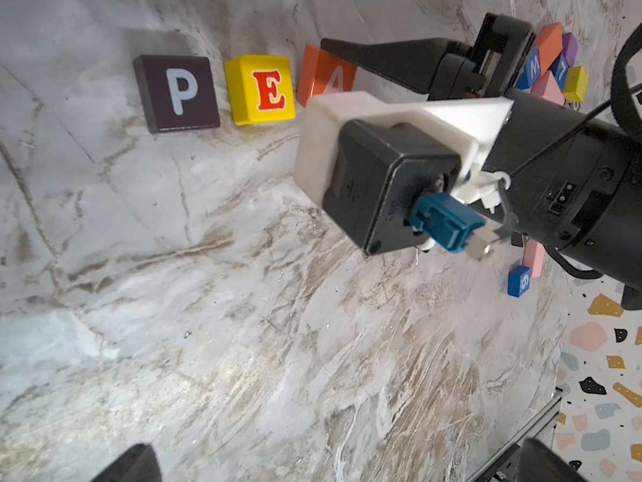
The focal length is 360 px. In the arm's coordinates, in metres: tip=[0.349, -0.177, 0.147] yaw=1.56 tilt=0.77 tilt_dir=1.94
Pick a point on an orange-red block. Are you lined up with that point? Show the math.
Orange-red block: pixel (327, 73)
Spot straight below the gripper: (170, 317)
Error right in the picture: about 0.083 m
Error up in the picture: about 0.119 m
Picture right, in the arm's axes = (cos(yaw), sin(yaw)) = (cos(1.56), sin(1.56)) = (0.011, 1.000)
Picture up, in the arm's axes = (-sin(yaw), cos(yaw)) = (-1.000, 0.011)
Move = error right * picture right + error up * picture up = 0.083 * (0.011, 1.000) + 0.119 * (-1.000, 0.011) = (-0.118, 0.084) m
Goal = tip + move = (0.349, -0.177) + (-0.118, 0.084) = (0.231, -0.093) m
Distance to move = sqrt((-0.118)^2 + 0.084^2) = 0.145 m
Lined up (within 0.02 m)? 0.145 >= 0.02, so no
